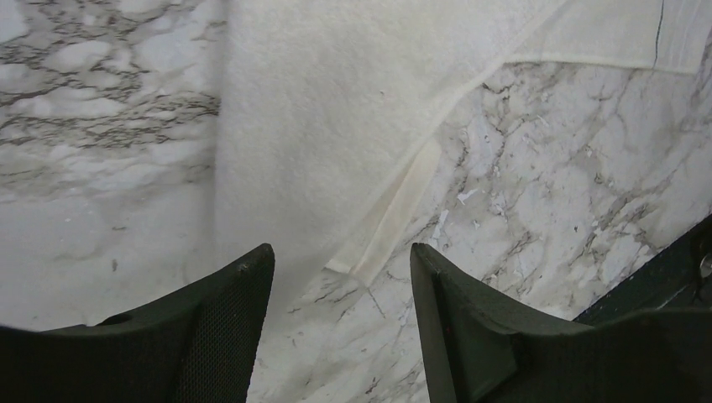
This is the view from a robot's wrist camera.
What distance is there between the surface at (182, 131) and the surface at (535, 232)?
270 millimeters

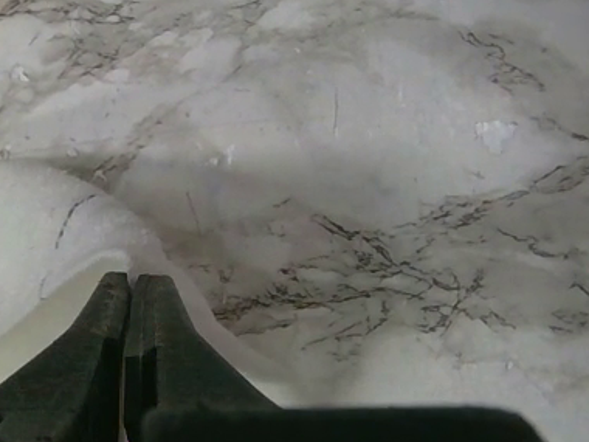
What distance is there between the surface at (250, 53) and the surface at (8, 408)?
270 millimeters

